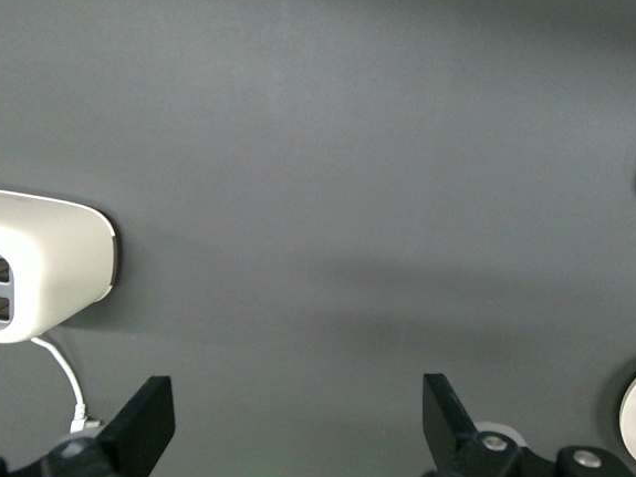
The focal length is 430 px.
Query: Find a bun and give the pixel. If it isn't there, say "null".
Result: null
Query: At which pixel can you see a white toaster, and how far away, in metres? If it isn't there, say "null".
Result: 30,263, 0.429 m
